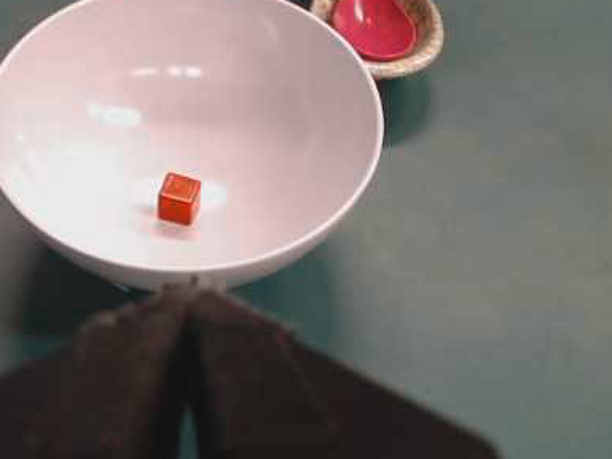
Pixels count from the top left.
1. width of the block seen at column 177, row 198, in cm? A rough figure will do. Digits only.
2
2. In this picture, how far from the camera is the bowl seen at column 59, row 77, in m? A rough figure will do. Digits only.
0.42
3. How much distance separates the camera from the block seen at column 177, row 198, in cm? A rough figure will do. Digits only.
41
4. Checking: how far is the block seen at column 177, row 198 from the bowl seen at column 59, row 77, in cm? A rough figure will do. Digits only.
7
